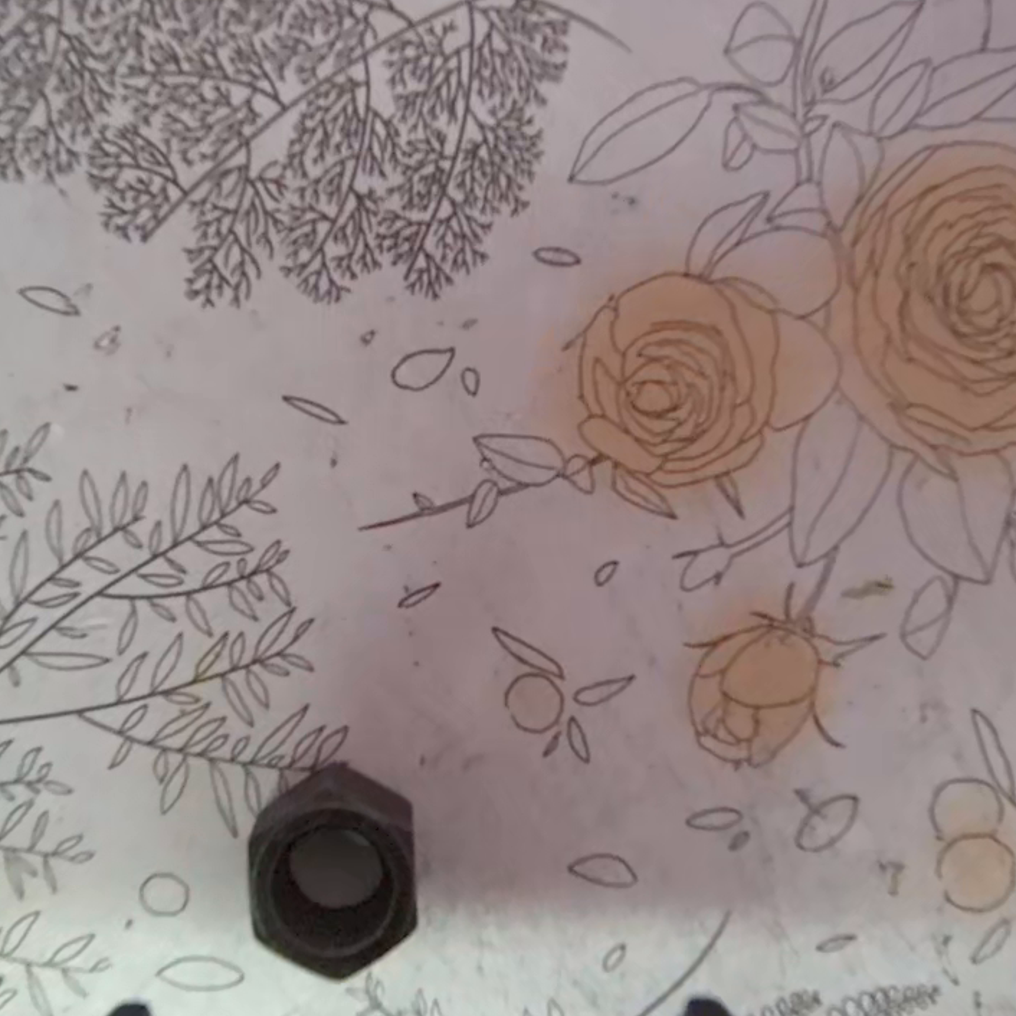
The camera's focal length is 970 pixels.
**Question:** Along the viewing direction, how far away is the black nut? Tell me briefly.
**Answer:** The depth is 12.4 centimeters.

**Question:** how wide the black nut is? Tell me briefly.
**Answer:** Just about 2.1 centimeters.

